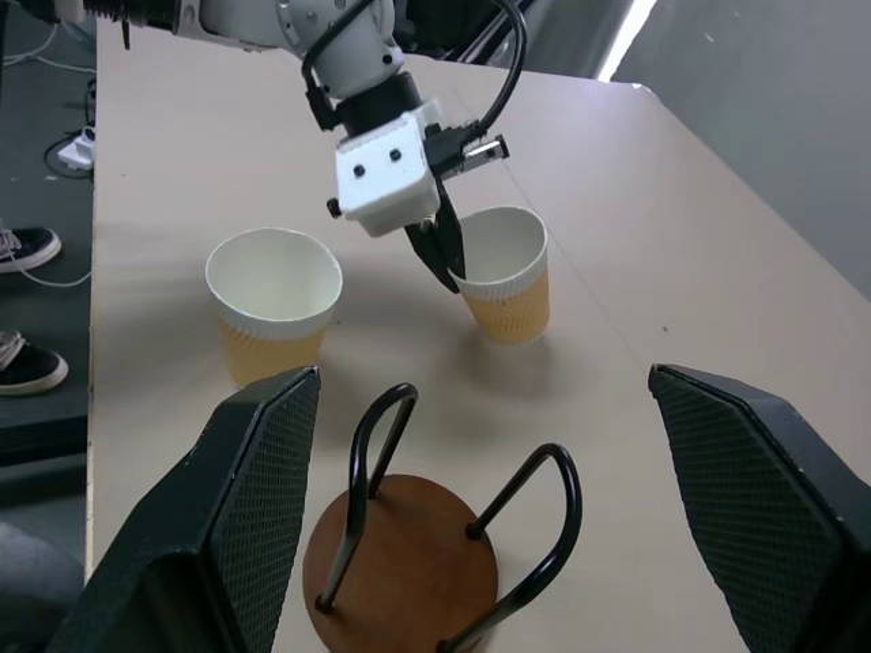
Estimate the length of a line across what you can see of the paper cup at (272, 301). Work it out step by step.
True size ≈ 6.8 cm
Edges: (220, 315), (342, 284)
Apparent size = sqrt((342 - 220)^2 + (315 - 284)^2) = 126 px
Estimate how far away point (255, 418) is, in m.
0.08
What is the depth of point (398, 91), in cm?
30.4
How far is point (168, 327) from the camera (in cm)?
35.6
